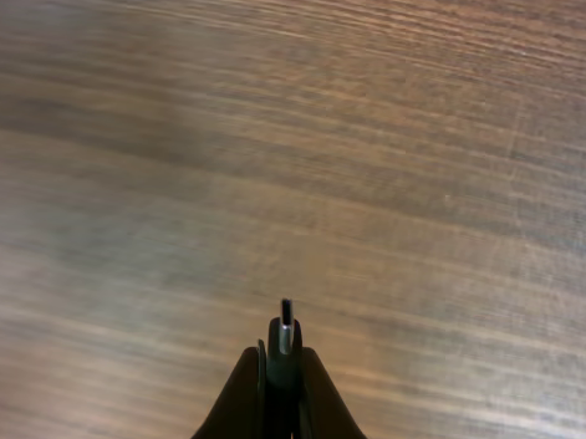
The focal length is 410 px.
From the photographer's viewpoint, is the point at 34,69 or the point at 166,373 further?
the point at 166,373

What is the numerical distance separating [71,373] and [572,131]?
20.4 centimetres

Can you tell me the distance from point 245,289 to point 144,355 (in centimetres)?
5.2

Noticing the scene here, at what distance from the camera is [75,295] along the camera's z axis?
0.15 m

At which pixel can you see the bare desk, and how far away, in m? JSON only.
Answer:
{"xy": [76, 146], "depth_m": 0.140}

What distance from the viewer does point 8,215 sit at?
0.15 m

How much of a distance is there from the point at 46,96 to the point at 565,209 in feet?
0.58

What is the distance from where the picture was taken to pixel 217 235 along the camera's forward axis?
14.3 centimetres

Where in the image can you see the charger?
(286,322)

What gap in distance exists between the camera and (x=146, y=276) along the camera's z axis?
0.15 meters

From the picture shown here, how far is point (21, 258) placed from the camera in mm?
154

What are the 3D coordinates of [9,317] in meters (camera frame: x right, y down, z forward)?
(-0.117, 0.040, 0.161)

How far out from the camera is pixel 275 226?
140 mm

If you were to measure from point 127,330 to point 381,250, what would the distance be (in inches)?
4.03

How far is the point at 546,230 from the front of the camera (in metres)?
0.13

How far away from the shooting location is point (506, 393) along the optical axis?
147mm

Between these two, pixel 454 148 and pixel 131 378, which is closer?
pixel 454 148

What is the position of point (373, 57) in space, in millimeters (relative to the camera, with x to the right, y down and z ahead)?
(25, -50, 124)
